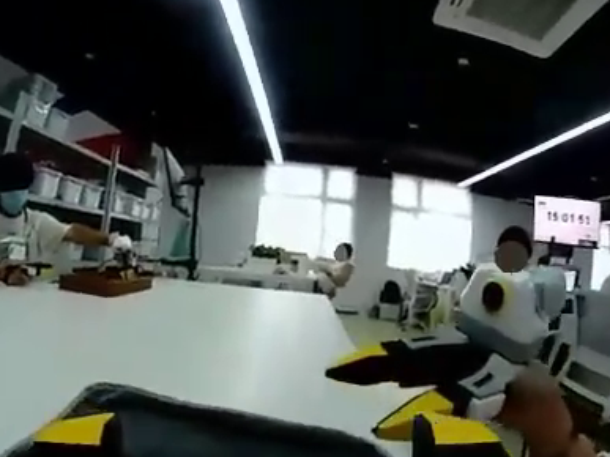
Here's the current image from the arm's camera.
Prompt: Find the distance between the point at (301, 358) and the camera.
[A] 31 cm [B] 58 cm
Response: B

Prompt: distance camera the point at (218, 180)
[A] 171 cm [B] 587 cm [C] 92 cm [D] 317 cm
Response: B

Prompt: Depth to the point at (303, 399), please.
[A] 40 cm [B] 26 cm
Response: A

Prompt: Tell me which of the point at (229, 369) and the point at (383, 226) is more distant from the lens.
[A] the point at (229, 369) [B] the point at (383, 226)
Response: B

